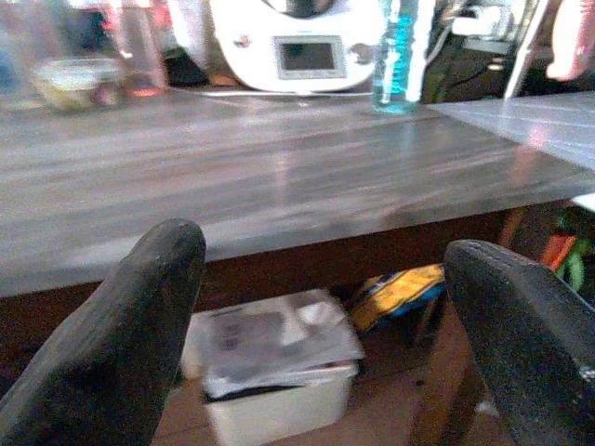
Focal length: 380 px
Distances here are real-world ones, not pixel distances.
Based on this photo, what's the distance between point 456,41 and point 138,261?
85.5 centimeters
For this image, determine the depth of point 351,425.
84.6 centimeters
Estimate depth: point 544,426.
6.4 centimeters
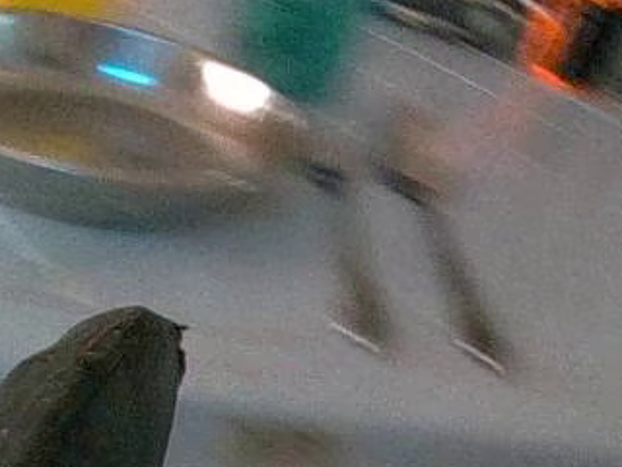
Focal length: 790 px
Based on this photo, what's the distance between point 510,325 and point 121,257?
15.2 centimeters
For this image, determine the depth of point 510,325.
31.1 centimeters
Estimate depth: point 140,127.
36.2 centimeters
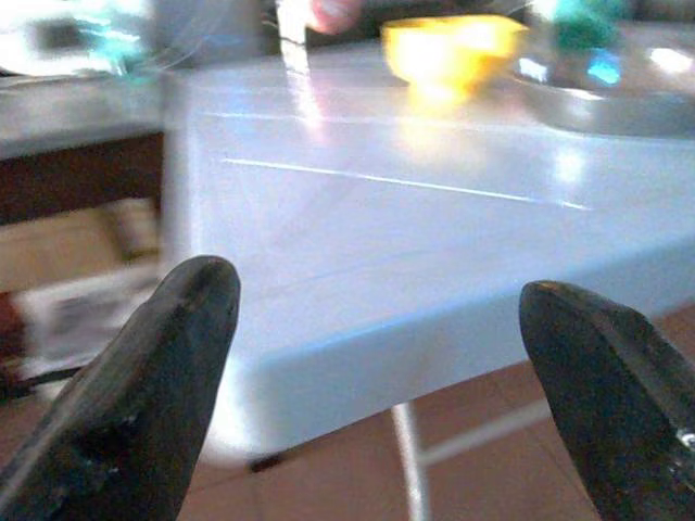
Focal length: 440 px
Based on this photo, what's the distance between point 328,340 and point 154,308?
7.8 centimeters
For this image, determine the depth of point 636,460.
6.4 centimeters
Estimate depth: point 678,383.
6.1 centimeters
